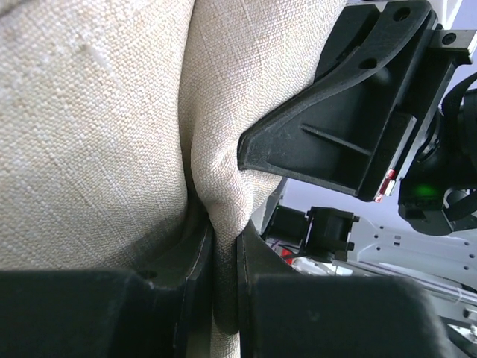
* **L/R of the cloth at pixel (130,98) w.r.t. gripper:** Left.
